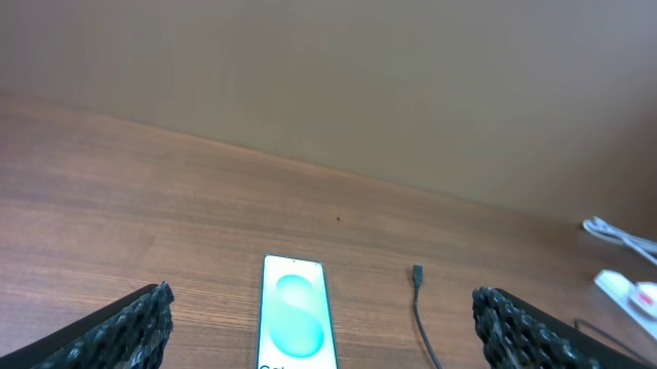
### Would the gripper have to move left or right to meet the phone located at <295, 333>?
left

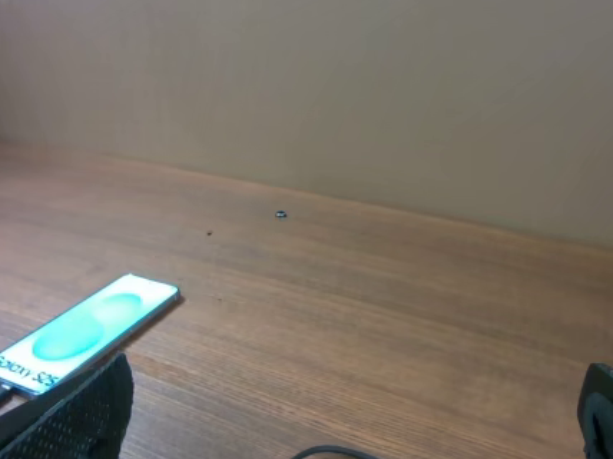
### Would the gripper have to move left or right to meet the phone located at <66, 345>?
left

